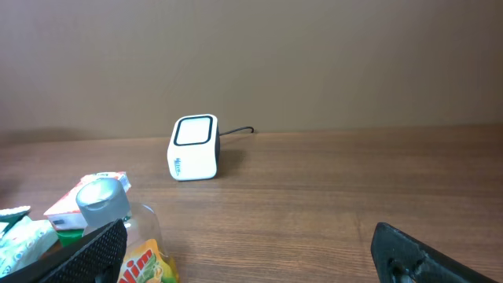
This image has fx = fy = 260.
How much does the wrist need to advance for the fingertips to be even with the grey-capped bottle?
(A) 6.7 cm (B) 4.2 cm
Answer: A
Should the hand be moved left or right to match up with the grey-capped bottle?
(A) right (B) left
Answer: B
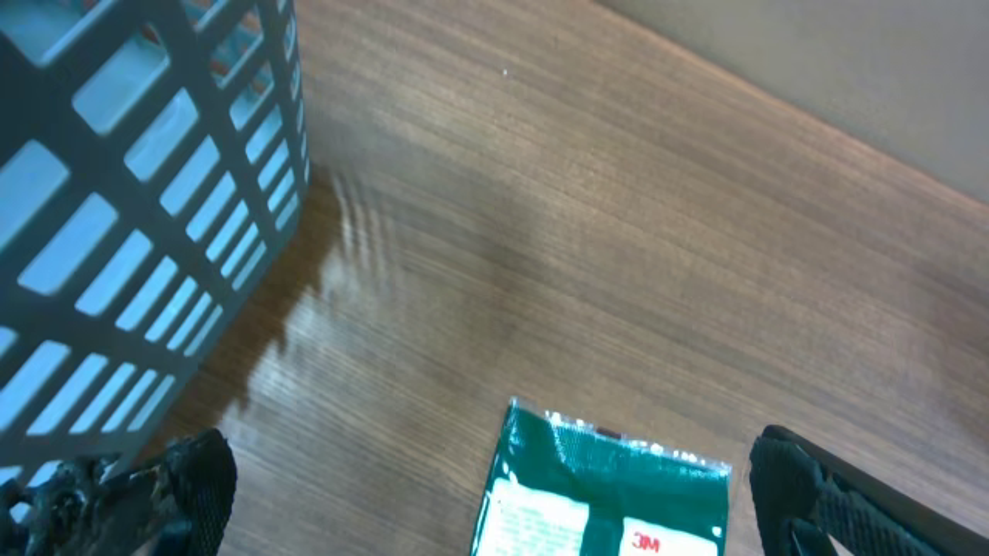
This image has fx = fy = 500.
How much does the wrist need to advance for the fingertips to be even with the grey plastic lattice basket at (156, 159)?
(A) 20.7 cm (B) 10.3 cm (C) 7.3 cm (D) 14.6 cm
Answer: C
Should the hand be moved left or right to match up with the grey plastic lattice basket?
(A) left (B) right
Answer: A
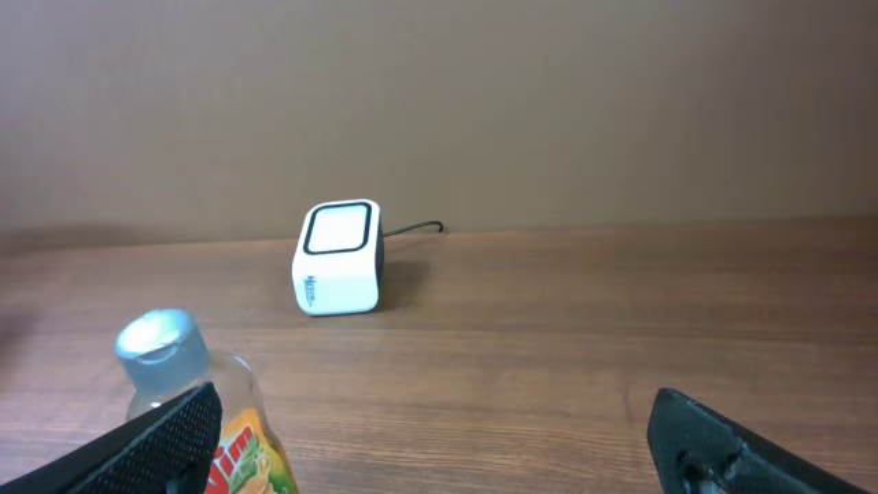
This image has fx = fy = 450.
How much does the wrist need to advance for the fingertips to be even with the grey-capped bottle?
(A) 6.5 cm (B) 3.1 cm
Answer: A
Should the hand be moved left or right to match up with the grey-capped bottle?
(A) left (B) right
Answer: A
